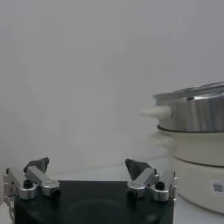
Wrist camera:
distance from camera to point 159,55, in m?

About 0.674 meters

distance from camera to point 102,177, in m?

About 0.608 meters

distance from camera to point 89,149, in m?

About 0.696 meters

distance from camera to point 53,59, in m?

About 0.662 meters

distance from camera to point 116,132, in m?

About 0.693 meters

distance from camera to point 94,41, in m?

About 0.662 meters

